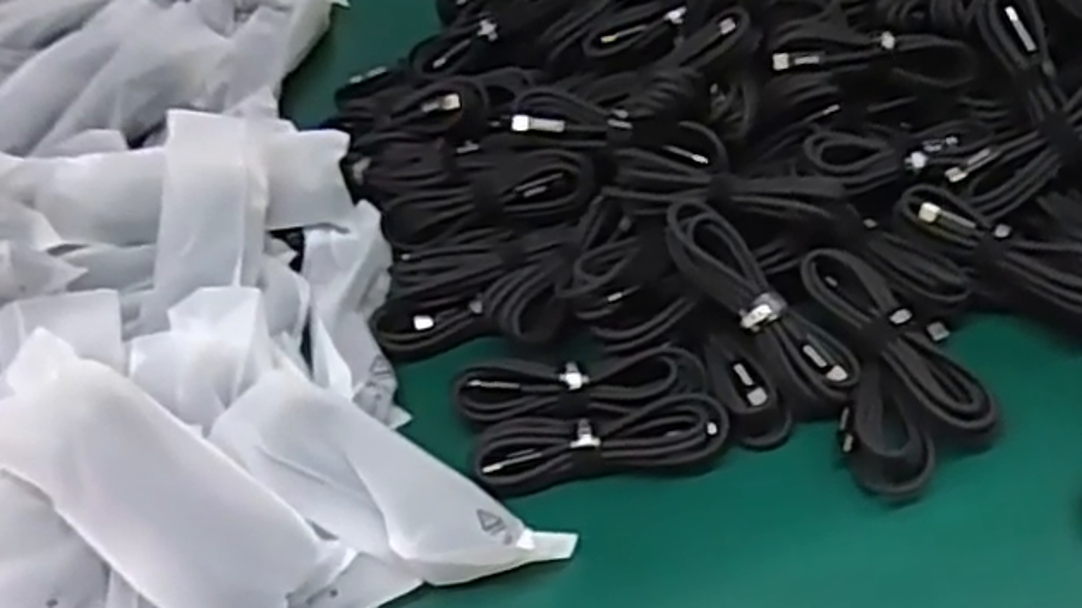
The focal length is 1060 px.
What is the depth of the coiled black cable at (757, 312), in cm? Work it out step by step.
Opposite edges: (677, 202), (841, 410)
Actual size ≈ 12.0 cm
Size in pixels = √((841 − 677)² + (410 − 202)²) = 265 px
Distance from the camera = focal length × actual size ÷ size in pixels = 1060 × 12.0 ÷ 265 = 48.0 cm
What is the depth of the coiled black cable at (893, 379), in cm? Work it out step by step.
Opposite edges: (815, 249), (963, 448)
Actual size ≈ 11.1 cm
Size in pixels = √((963 − 815)² + (448 − 249)²) = 248 px
Distance from the camera = focal length × actual size ÷ size in pixels = 1060 × 11.1 ÷ 248 = 47.4 cm
